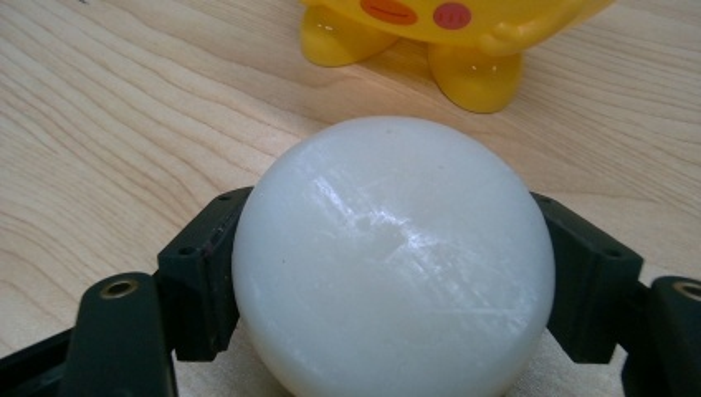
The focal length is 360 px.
Which is nearest the camera out of the spot at pixel x=75, y=262 and the spot at pixel x=300, y=167? Tell me briefly.
=> The spot at pixel x=300, y=167, by the look of it.
Tell me how far it is between the spot at pixel x=91, y=234 and the white ball at x=394, y=255. Use cm. Tell me briefly.
=> Roughly 10.1 cm in a straight line.
Range to the white ball at x=394, y=255 in cm? Answer in a sentence.
=> That's 6.3 cm.
Find which of the spot at pixel x=91, y=234 and the spot at pixel x=281, y=110 lies farther from the camera. Answer in a sentence.
=> The spot at pixel x=281, y=110 sits farther back.
What depth would a depth sensor at the camera report for the spot at pixel x=91, y=232 in cm? Tell me briefly.
=> Approximately 11.2 cm.
Tell me how far into the scene the spot at pixel x=149, y=19 sits, measured from the camera. Use cm. Answer in a sentence.
=> Its depth is about 16.2 cm.
Quick one: depth of the spot at pixel x=30, y=166 in cm? Tell me briefly.
=> 12.5 cm.
